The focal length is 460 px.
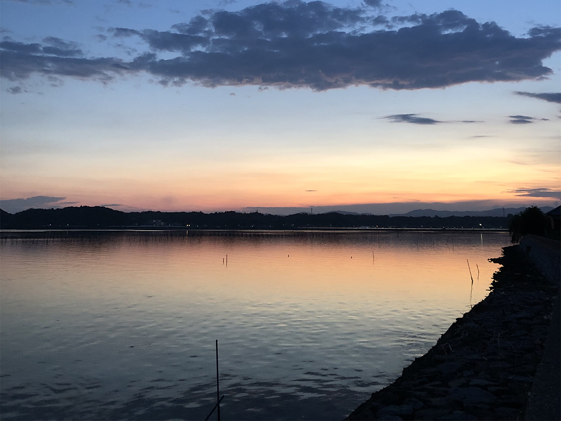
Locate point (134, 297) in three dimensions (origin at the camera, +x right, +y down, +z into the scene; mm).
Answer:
(-10787, 6438, 34156)

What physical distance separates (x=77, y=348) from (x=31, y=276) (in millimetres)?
30814

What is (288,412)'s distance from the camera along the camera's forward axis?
44.0 feet

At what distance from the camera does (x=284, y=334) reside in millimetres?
22719

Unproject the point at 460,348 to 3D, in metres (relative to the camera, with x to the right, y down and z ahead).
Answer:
(7.14, 5.47, 18.33)

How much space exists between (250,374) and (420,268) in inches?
1811

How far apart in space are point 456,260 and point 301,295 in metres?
44.2

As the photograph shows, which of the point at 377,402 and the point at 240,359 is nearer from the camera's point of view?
the point at 377,402

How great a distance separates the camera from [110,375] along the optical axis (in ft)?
54.4

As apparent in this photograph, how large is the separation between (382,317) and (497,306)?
7073 mm

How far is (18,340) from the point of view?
851 inches

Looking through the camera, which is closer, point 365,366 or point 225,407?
point 225,407

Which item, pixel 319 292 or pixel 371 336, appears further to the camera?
pixel 319 292

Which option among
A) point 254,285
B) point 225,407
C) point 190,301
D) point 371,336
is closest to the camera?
point 225,407

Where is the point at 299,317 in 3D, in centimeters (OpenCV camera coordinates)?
(113, 624, 2702)

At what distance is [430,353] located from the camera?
18.2 meters

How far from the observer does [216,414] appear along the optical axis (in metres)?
13.5

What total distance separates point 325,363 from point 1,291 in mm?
30324

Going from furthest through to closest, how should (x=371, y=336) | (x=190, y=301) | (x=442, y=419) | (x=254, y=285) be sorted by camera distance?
1. (x=254, y=285)
2. (x=190, y=301)
3. (x=371, y=336)
4. (x=442, y=419)

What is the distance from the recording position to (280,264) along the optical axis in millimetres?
63062

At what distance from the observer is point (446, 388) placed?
43.2 feet

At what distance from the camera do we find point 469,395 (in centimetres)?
1223

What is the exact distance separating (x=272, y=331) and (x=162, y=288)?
60.8 feet
